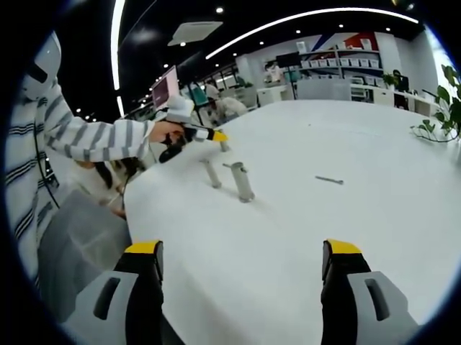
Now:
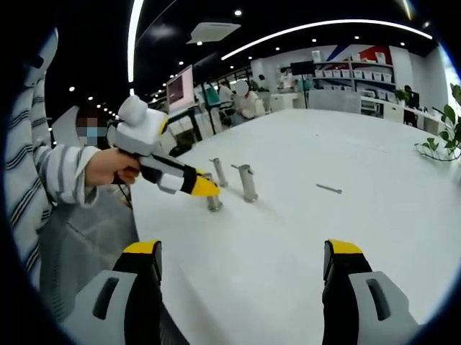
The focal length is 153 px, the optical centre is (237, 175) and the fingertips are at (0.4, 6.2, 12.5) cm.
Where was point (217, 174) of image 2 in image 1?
[209, 175]
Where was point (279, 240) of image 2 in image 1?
[280, 240]
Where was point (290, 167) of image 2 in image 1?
[285, 160]
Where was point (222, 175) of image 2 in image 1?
[215, 175]
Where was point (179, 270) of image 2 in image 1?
[182, 269]
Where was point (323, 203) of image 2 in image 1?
[323, 196]
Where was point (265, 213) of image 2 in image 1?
[262, 211]
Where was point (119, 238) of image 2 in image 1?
[115, 251]
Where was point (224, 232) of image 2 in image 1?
[222, 233]
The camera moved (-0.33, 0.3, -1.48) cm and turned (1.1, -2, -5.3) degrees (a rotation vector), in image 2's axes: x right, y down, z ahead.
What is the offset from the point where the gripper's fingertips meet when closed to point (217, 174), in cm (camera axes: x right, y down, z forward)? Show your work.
Same point in image 1: (209, 175)
Lens distortion: small
Corrected for the turn = (209, 175) rotated by (-1.1, 2, 5.3) degrees = (214, 176)
Disparity in x = 214 - 217 = -3 px, too small to triangulate
Depth by eye ~ 31.4 cm
Right of the camera = (x - centre x) * depth / focal length = (217 - 237) * 31.4 / 153 = -4.1 cm
Down from the camera = (y - centre y) * depth / focal length = (174 - 175) * 31.4 / 153 = -0.2 cm
From the fingertips = (right, down, depth) - fingertips = (-4.1, -0.2, 31.4) - (0.4, 6.2, 12.5) = (-4.5, -6.4, 18.9) cm
Would closing now pinch that exact spot? no
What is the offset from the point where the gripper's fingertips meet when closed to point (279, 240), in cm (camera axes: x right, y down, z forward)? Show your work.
Same point in image 1: (280, 240)
Lens distortion: small
Corrected for the turn = (280, 240) rotated by (-1.1, 2, 5.3) degrees = (280, 248)
Disparity in y = 248 - 240 = 8 px, too small to triangulate
Depth by eye ~ 18.4 cm
Right of the camera ~ 5.4 cm
Down from the camera ~ 8.5 cm
From the fingertips = (right, down, depth) - fingertips = (5.4, 8.5, 18.4) - (0.4, 6.2, 12.5) = (5.0, 2.3, 5.9) cm
Would closing now pinch that exact spot? no
